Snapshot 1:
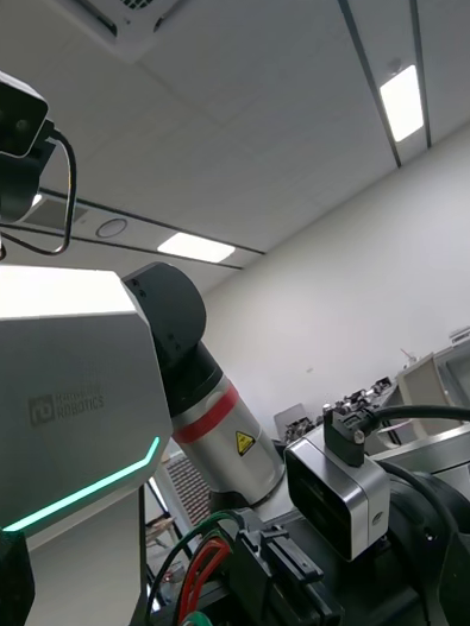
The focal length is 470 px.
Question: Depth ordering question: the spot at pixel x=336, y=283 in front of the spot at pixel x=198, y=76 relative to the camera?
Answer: no

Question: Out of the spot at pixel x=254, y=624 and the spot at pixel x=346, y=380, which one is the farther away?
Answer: spot at pixel x=346, y=380

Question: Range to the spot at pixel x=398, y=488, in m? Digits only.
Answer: 0.26

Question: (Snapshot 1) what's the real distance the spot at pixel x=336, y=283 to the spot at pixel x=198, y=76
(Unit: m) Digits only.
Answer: 3.19

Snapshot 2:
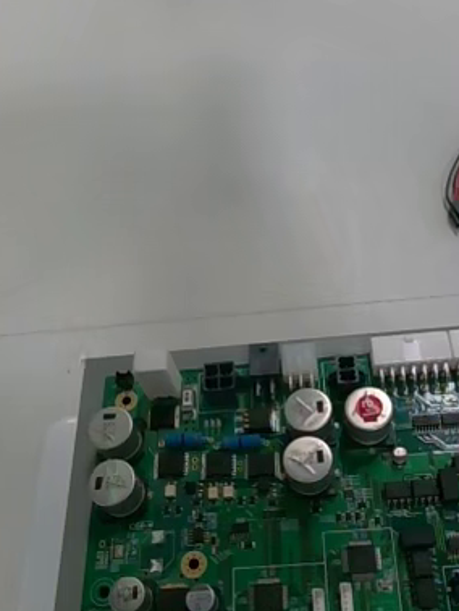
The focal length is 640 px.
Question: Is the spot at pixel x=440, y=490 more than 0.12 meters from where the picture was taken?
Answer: yes

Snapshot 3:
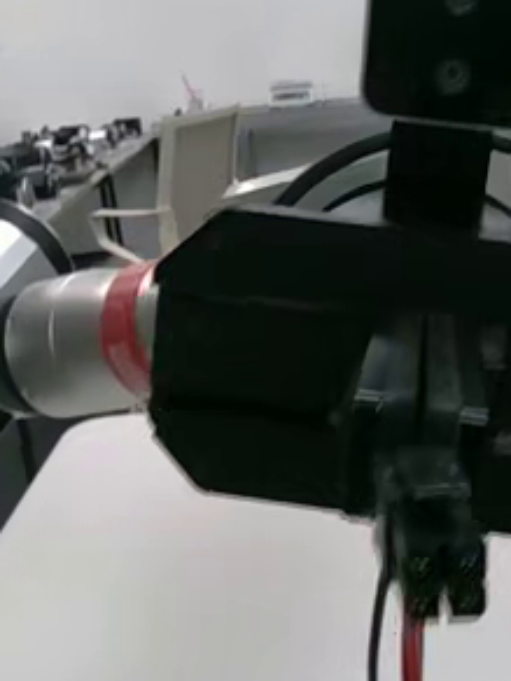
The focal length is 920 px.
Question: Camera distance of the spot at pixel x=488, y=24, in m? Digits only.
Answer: 0.19

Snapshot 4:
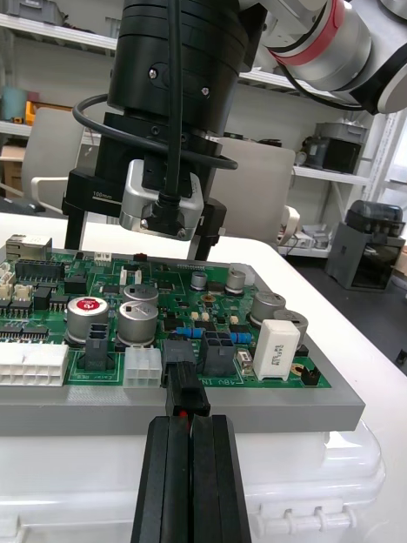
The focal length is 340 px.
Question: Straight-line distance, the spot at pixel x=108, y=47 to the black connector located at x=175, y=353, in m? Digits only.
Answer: 2.41

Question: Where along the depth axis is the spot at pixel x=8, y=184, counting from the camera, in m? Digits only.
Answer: 1.91

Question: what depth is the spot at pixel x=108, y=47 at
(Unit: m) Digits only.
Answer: 2.03

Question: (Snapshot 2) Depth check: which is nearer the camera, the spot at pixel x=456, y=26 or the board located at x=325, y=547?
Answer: board located at x=325, y=547

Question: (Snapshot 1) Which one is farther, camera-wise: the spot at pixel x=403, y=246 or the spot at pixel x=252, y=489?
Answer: spot at pixel x=403, y=246

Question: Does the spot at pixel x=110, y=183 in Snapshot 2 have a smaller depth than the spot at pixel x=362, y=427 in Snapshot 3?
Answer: no

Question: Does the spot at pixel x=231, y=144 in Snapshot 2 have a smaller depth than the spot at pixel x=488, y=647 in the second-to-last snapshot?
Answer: yes

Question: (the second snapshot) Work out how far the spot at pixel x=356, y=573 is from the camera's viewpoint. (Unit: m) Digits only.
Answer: 0.21

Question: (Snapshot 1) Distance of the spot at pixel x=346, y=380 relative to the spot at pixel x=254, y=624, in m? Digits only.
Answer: 5.20

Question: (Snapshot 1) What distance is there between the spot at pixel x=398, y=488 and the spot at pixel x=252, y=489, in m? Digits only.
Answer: 0.21

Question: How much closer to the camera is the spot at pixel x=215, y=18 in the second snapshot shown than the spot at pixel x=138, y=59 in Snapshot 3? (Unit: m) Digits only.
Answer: 4.36

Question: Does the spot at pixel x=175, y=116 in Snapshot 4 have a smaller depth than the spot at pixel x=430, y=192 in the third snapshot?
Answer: yes

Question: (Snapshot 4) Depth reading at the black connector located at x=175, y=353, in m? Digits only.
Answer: 0.14

